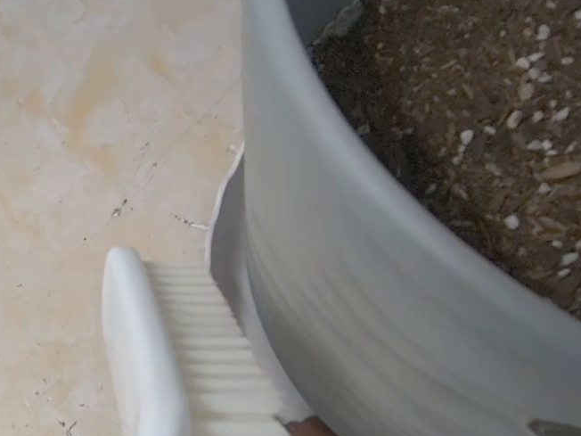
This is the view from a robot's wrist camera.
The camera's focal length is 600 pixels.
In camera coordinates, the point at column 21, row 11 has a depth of 0.343m.
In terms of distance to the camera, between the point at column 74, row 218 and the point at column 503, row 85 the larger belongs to the point at column 74, row 218.
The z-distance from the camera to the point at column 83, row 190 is 0.295m.
